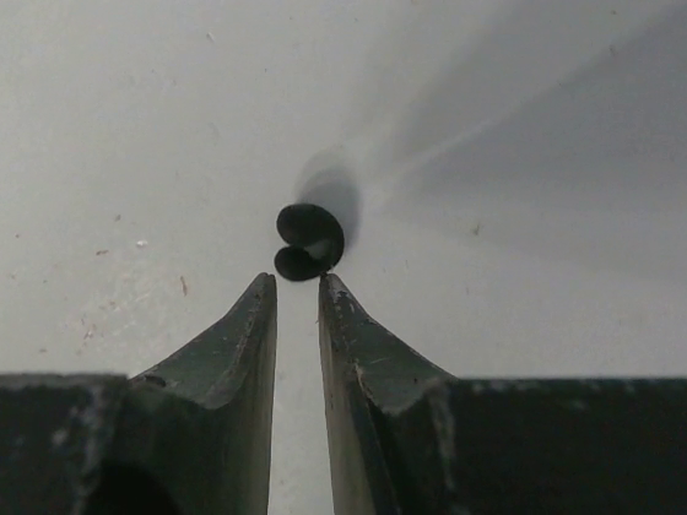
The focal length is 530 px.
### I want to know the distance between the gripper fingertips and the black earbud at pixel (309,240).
1.0 inches

